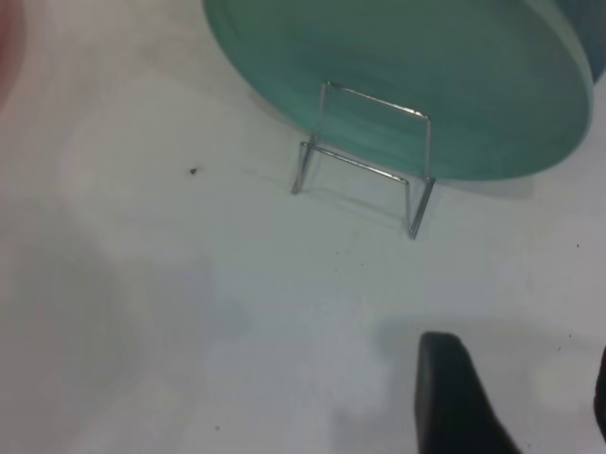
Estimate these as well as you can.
Does the surface at <32, 178> sit beyond the 20 cm mark from the camera?
yes
How far back from the lens is the surface at <80, 370>? In cm, please. Number only.
38.5
In the actual world, the surface at <394, 183> is how far from the surface at <282, 88>? In cm, please. Number only.
9.8
What's the camera depth reading for the surface at <282, 88>? In cm, please. Number only.
36.8
Does the surface at <368, 266> sit beyond the 50 cm mark from the camera?
no
What's the camera's distance to the surface at <70, 313>? In cm, please. Number only.
39.4
